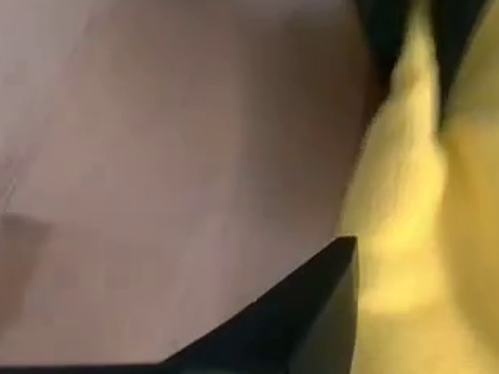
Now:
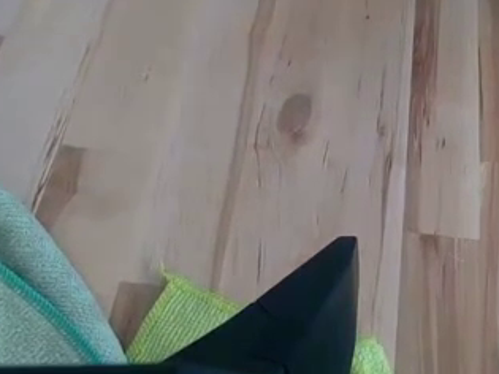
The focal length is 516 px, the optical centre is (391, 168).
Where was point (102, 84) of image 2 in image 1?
[101, 99]
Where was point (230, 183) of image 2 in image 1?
hidden
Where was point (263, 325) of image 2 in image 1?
on the gripper
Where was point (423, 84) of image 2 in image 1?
out of view
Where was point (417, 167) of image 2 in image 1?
out of view
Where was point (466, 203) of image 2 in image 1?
out of view
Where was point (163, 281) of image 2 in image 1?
out of view
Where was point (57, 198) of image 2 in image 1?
out of view
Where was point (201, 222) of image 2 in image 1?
out of view
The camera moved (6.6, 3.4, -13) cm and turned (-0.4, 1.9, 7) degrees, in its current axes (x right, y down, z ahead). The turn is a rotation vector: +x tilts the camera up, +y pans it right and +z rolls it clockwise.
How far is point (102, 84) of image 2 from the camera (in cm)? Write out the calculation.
Same point in image 1: (101, 99)
Lens distortion: small
Corrected for the turn = (101, 99) rotated by (0.4, -1.9, -7) degrees = (71, 132)
Parallax in y = 132 - 84 = 48 px
Pixels from centre = 132 - 168 = -36 px
Depth = (focal length * move down - pixels from centre * move ahead) / parallax = (516 * 3.4 - (-36) * (-13)) / 48 = (1754.4 - 468) / 48 = 1286.4 / 48 = 26.8 cm
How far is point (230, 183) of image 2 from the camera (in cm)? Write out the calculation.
Same point in image 1: hidden, so can't triangulate
Estimated depth ≈ 26.4 cm
